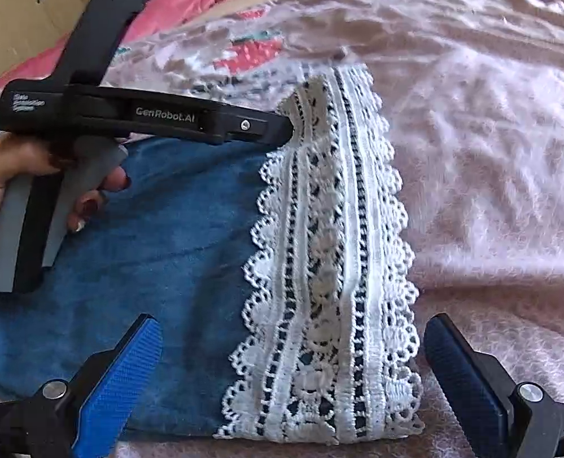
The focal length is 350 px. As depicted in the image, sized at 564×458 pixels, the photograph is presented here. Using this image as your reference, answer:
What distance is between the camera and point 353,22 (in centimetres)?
31.6

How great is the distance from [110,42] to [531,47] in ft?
0.959

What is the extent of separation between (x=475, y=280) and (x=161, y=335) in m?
0.134

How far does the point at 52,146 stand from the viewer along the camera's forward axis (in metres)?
0.141

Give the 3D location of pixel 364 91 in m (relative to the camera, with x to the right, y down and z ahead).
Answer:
(0.046, -0.076, 0.178)

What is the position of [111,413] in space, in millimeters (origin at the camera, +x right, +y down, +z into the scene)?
(-44, 47, 72)

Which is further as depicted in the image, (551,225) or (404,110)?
(404,110)

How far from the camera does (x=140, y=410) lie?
0.127 metres

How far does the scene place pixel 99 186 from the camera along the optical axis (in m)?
0.193

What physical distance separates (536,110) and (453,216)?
95 mm

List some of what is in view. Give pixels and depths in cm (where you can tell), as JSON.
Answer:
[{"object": "pink bedspread", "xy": [543, 183], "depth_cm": 12.3}, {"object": "wide white lace hem", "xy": [329, 262]}]

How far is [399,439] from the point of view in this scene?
9.3 cm

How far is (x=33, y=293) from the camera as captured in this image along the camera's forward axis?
7.84 inches

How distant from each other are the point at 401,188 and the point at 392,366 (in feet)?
0.292

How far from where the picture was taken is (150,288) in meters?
0.163

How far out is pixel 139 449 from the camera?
0.118m

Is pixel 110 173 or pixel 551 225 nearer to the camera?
pixel 551 225

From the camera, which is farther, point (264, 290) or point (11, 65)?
point (11, 65)
